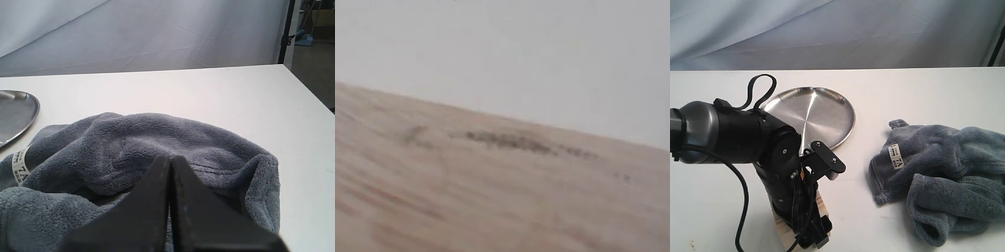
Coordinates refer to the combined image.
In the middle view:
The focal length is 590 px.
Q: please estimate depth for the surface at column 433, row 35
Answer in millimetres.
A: 116
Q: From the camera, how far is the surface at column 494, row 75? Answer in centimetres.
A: 12
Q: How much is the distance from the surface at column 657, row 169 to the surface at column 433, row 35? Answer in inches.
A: 2
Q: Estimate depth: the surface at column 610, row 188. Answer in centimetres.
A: 9
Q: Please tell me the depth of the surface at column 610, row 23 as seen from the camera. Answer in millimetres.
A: 120
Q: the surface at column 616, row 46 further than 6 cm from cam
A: Yes.
